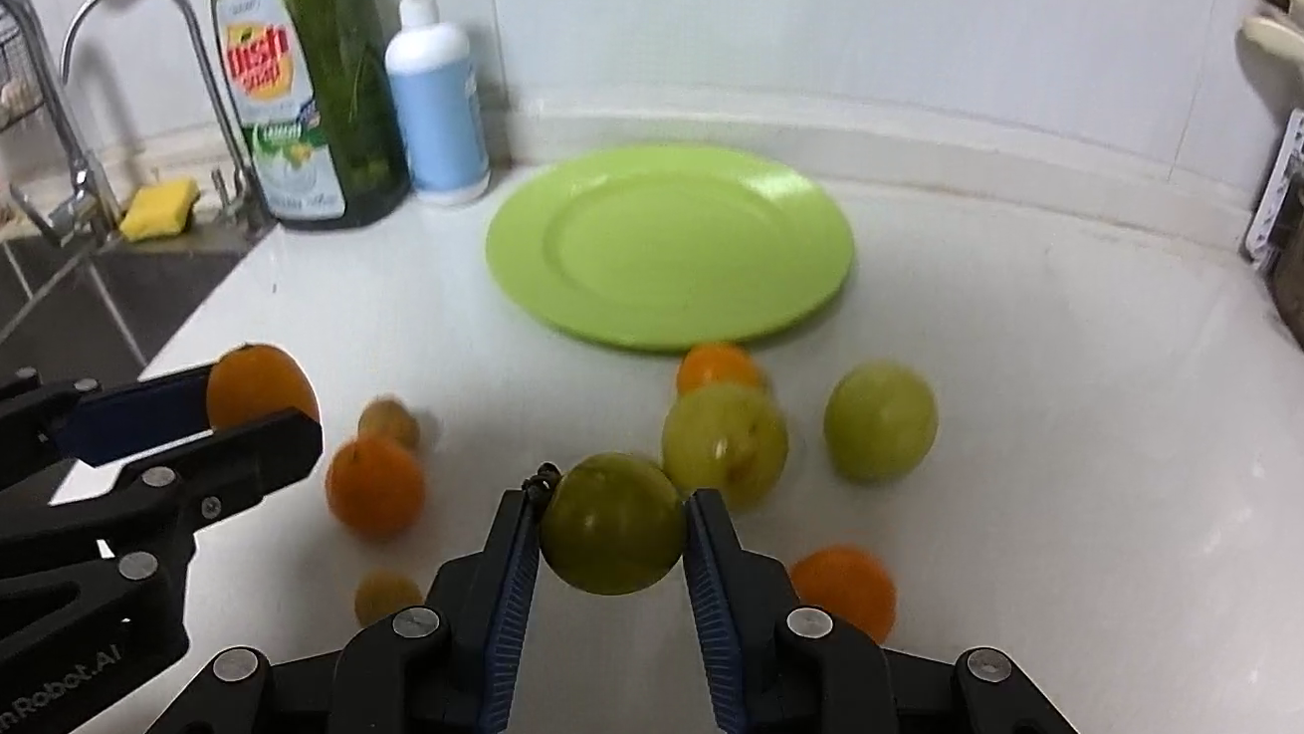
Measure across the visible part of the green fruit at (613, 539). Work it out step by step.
Actual size ≈ 2.8 cm
Opposite edges: (613, 452), (613, 596)
Apparent size = 596 − 452 = 144 px
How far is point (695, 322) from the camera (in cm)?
30.9
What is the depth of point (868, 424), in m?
0.224
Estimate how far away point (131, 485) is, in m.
0.088
